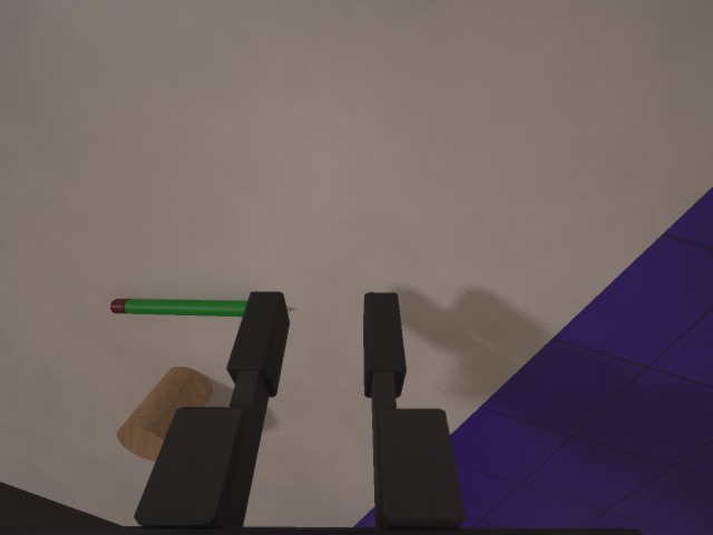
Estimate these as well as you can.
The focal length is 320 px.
Measure the pen at pixel [178, 307] to the cylinder at pixel [162, 409], straight line. (in cm)
5.9

I want to know how far the spot at [588, 162] is from the camera. (in cm)
10.9

If you measured straight from the spot at [109, 385] to the spot at [588, 162] with a ruler, what would you get? (in cm)
29.5

Is the spot at [299, 22] farther from the camera than the pen at pixel [178, 307]? True or false?
False.

Guess how far the cylinder at pixel [162, 409] is from the lens. (in cm)
17.4

